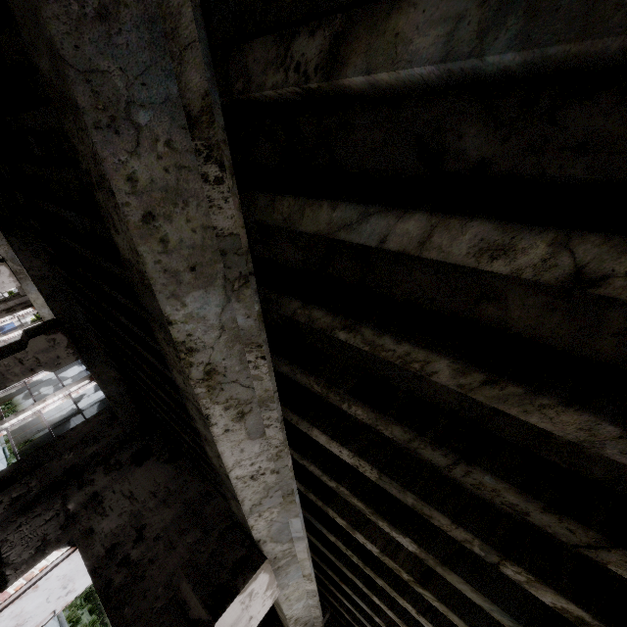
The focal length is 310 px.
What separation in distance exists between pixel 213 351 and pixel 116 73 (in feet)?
3.80

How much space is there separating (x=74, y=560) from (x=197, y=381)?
763cm

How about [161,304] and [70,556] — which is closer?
[161,304]

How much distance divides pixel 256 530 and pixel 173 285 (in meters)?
2.30

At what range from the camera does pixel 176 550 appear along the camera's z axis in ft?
18.9

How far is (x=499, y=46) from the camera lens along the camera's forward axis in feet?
2.34

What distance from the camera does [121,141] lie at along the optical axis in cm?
108

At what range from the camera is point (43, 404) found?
9.20 meters

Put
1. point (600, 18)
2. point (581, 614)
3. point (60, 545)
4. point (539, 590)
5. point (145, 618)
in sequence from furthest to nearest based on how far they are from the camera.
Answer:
1. point (60, 545)
2. point (145, 618)
3. point (539, 590)
4. point (581, 614)
5. point (600, 18)

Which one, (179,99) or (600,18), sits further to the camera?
(179,99)

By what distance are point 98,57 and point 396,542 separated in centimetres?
325

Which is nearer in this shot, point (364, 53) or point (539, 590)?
point (364, 53)

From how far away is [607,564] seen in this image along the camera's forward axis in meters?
1.15

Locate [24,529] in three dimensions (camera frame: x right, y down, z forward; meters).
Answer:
(-5.78, 4.33, 6.28)

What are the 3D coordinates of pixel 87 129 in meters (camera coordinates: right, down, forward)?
(-0.75, -0.61, 1.04)

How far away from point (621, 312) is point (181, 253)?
1551mm

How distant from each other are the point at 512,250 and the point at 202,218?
114 cm

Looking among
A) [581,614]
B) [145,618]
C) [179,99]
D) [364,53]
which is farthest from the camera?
[145,618]

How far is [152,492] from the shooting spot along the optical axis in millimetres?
6715

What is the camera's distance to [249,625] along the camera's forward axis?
2803 millimetres

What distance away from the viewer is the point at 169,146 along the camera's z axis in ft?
3.79

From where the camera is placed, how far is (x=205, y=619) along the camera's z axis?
2.40 metres

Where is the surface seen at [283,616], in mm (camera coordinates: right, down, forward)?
(-380, 3859, 3990)
